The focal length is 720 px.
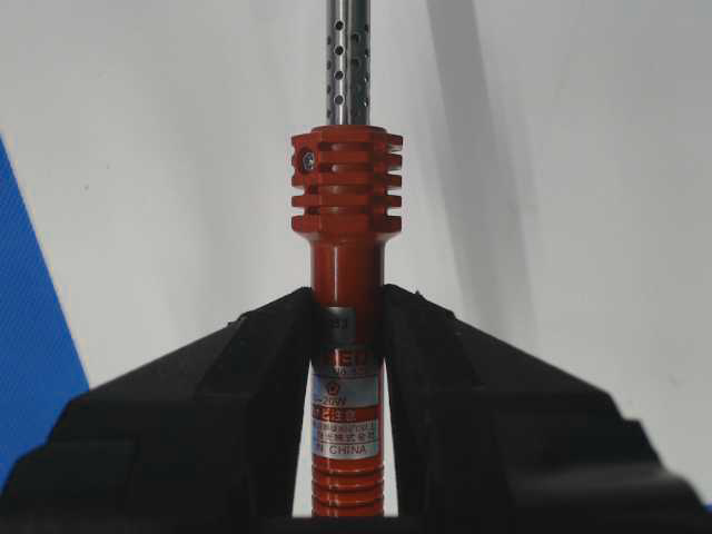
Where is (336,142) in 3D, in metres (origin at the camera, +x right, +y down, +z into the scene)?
(-0.003, -0.028, 0.151)

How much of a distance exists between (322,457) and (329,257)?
0.04m

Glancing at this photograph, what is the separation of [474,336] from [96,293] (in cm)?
15.1

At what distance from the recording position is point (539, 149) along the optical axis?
217 mm

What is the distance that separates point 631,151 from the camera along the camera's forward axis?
218 mm

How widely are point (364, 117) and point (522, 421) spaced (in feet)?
0.30

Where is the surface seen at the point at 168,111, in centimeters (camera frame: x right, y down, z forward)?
(-5.3, -4.8, 20.9)

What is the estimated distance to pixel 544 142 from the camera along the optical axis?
0.709 ft

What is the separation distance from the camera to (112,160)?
21.2 centimetres

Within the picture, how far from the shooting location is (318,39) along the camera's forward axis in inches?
8.03

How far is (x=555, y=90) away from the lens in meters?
0.21

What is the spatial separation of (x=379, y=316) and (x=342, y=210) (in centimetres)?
2.4

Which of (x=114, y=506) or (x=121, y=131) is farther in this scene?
(x=121, y=131)

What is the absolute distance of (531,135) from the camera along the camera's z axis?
0.21 meters

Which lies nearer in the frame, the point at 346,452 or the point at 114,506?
the point at 114,506

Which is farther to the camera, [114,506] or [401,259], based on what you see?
[401,259]

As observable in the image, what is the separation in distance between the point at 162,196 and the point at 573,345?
13.9cm

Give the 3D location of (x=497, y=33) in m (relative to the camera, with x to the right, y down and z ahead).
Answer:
(0.042, -0.069, 0.206)

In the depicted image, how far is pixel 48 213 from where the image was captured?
21.7 centimetres

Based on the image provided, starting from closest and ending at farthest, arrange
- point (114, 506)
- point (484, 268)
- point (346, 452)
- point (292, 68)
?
point (114, 506), point (346, 452), point (292, 68), point (484, 268)

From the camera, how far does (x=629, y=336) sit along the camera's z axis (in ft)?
0.78

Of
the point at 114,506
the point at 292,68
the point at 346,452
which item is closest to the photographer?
the point at 114,506
